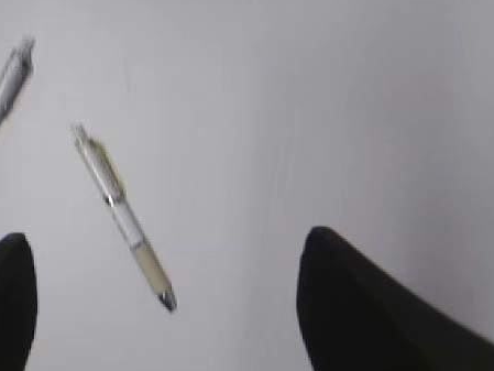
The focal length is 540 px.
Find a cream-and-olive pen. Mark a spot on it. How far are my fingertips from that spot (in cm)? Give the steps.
Where the fingertips would meet: pixel (168, 273), depth ≈ 12.1 cm
Cream-and-olive pen: pixel (91, 152), depth ≈ 36.0 cm
Forward = object depth - fingertip depth = 36.0 - 12.1 = 23.9 cm
Right of the fingertips ≈ -5.4 cm
Down from the fingertips ≈ -3.0 cm
Straight-line distance = √(forward² + right² + down²) = √(23.9² + (-5.4)² + (-3.0)²) = 24.7 cm
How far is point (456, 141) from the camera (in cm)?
35.8
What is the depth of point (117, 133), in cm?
36.6
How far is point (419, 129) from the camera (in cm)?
35.8
